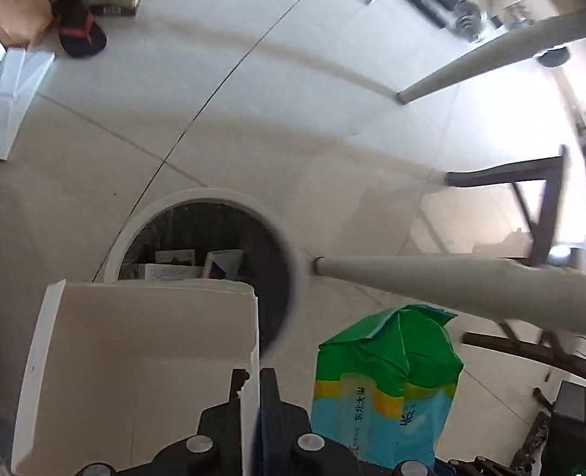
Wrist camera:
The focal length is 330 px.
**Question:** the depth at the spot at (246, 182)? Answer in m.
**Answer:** 0.681 metres

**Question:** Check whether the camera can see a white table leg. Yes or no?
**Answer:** yes

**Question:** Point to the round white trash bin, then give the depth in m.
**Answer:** (256, 271), 0.512 metres

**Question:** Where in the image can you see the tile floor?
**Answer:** (247, 113)

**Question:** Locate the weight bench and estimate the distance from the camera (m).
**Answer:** not in frame

